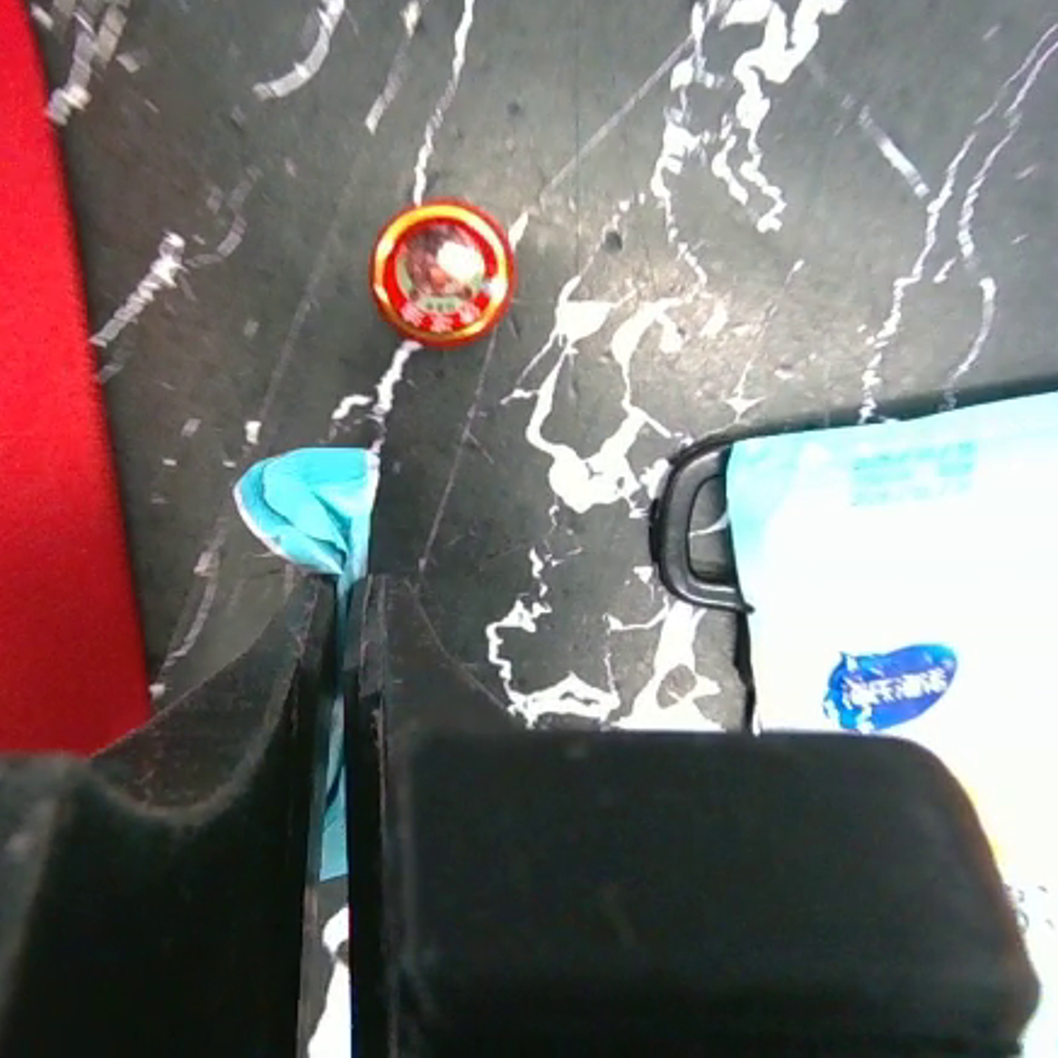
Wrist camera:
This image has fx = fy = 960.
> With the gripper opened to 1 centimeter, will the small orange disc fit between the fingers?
no
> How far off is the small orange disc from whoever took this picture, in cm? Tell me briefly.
It's 16.9 centimeters away.
